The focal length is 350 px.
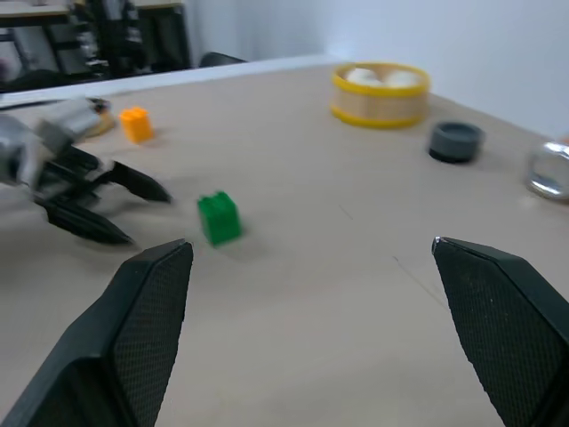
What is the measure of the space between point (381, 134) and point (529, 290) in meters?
0.502

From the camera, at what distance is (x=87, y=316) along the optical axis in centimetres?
6.1

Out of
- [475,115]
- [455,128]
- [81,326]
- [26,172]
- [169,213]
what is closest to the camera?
[81,326]

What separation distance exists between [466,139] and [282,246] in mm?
291

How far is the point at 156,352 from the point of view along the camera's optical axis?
0.072m

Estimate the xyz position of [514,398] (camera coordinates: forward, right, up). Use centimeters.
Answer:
(6.7, 4.5, -3.6)

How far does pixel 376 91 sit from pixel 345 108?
0.194ft

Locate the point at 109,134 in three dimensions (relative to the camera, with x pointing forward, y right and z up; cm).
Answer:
(53.7, -26.4, 12.0)

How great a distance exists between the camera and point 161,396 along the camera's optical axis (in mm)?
74

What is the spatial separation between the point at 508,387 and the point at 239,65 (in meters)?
0.924

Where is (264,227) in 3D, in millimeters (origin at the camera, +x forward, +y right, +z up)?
(351, -17, -14)

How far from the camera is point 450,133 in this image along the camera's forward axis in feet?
1.524

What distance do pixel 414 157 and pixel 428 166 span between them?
1.08 inches

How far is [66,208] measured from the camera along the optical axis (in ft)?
1.040

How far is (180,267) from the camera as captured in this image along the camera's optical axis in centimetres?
8.8

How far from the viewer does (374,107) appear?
1.789 ft

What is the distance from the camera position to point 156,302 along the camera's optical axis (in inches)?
2.84

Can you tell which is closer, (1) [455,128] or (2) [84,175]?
(2) [84,175]

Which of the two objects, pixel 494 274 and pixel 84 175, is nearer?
pixel 494 274

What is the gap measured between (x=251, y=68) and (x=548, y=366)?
89.4 cm

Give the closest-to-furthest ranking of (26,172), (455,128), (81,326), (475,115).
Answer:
(81,326), (26,172), (455,128), (475,115)

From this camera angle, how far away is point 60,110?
326 mm

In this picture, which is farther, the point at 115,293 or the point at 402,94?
the point at 402,94
